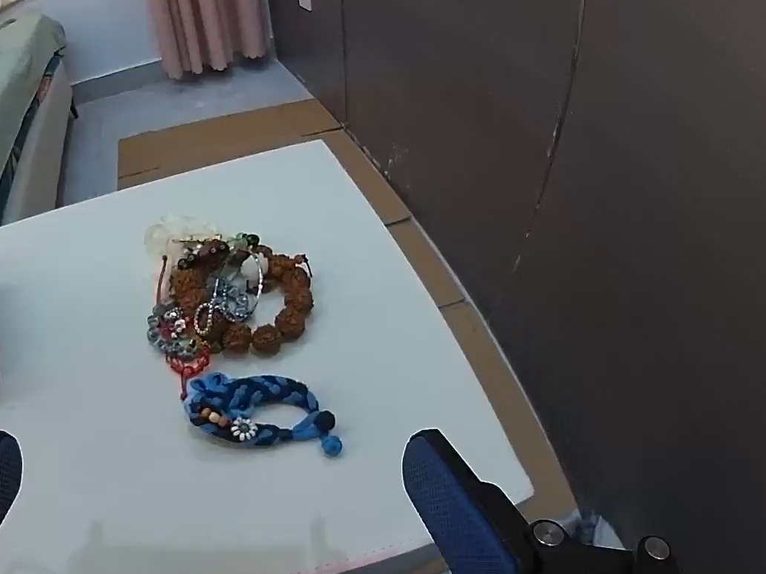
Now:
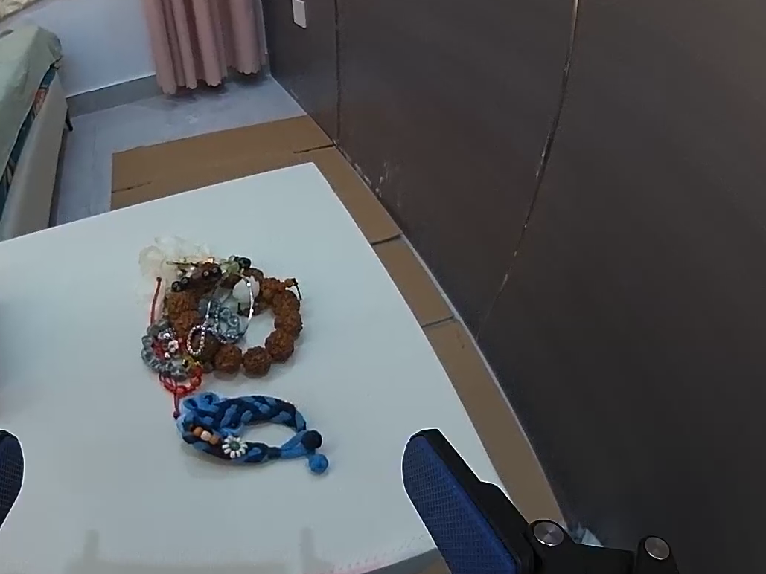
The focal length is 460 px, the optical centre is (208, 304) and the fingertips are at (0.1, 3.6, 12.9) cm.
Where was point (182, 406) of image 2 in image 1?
[189, 387]
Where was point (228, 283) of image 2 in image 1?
[236, 260]
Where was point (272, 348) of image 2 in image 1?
[282, 326]
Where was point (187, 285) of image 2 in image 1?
[194, 262]
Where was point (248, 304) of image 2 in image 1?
[257, 282]
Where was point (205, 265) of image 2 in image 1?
[212, 243]
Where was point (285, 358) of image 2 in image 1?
[296, 337]
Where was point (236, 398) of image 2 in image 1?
[245, 378]
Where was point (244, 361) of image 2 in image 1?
[253, 340]
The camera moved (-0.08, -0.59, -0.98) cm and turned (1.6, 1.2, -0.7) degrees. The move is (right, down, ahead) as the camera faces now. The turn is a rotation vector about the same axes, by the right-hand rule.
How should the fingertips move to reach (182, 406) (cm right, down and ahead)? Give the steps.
Same point in image 1: (189, 387)
Lens distortion: small
Without the rotation = (189, 387) rotated by (-1.6, -1.2, 0.7) degrees = (178, 400)
Parallax in y = 400 − 406 = -6 px, too small to triangulate
Depth by eye ≈ 26.8 cm
Right of the camera ≈ -1.6 cm
Down from the camera ≈ 6.1 cm
Offset = (right, down, depth) − fingertips = (-1.6, 6.1, 26.8) − (0.1, 3.6, 12.9) = (-1.7, 2.5, 13.9) cm
Between the fingers? no
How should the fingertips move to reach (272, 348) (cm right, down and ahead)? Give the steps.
Same point in image 1: (282, 326)
Lens distortion: small
Without the rotation = (282, 326) rotated by (-1.6, -1.2, 0.7) degrees = (272, 340)
Parallax in y = 340 − 348 = -8 px, too small to triangulate
Depth by eye ≈ 28.9 cm
Right of the camera = (x − centre x) × depth ÷ focal length = (272 − 208) × 28.9 ÷ 460 = 4.0 cm
Down from the camera = (y − centre y) × depth ÷ focal length = (348 − 304) × 28.9 ÷ 460 = 2.8 cm
Offset = (right, down, depth) − fingertips = (4.0, 2.8, 28.9) − (0.1, 3.6, 12.9) = (3.9, -0.8, 16.0) cm
Between the fingers? no
